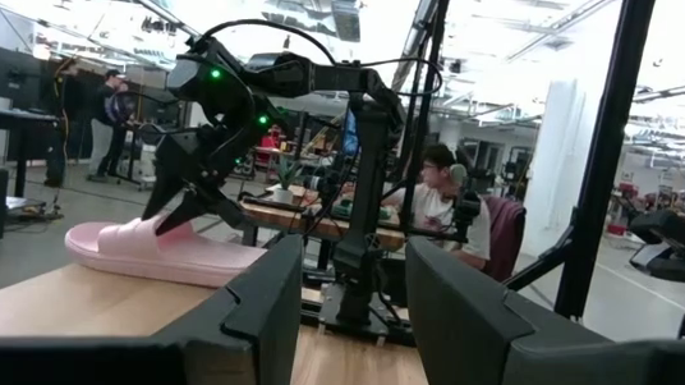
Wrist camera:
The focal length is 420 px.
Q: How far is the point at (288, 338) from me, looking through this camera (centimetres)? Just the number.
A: 8.5
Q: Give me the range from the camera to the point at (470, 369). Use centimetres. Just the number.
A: 7.0
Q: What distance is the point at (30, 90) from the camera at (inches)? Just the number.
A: 138.4
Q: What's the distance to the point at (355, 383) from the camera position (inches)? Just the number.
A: 24.1
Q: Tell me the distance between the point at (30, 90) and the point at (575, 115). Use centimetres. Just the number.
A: 545.3
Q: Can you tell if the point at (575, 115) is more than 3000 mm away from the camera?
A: yes
